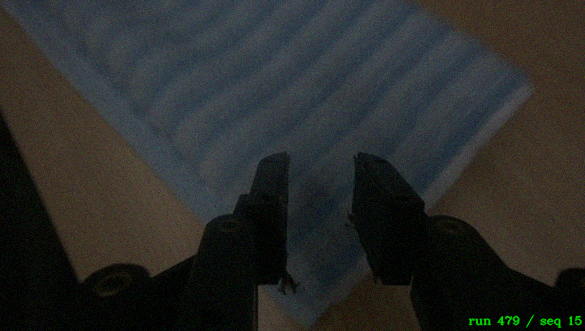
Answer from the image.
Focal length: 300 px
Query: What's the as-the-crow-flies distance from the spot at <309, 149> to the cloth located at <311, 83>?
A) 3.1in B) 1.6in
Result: B)
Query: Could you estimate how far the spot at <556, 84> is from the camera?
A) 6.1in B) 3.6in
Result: A)
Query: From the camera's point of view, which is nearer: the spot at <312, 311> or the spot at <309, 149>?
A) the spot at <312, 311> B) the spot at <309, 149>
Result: A)
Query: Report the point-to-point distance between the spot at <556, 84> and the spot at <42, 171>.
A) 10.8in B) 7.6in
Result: A)
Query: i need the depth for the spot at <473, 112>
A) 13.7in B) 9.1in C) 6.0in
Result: C)
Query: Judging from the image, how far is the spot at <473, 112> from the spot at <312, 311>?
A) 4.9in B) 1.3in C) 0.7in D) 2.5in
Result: A)
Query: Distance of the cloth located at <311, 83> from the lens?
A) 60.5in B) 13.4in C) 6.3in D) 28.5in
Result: C)
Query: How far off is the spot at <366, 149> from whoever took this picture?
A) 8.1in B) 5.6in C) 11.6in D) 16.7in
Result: B)
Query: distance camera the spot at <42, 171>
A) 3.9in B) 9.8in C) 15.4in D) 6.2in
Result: D)
